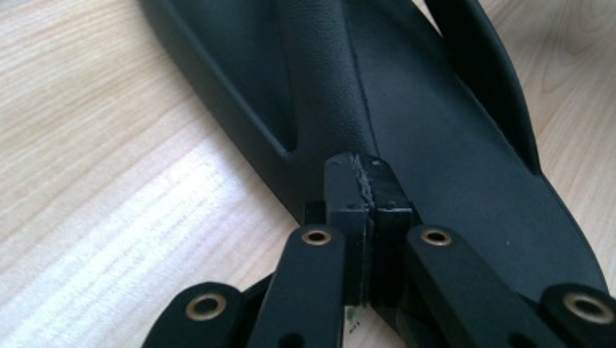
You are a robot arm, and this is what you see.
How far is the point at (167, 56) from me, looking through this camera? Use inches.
6.1 in
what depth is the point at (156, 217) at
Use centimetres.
13.0 cm
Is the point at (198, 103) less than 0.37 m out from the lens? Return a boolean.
True
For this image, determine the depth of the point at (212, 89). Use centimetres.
12.6 cm
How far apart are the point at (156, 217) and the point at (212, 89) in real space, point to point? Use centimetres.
5.1 cm
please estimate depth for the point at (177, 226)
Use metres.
0.130 m
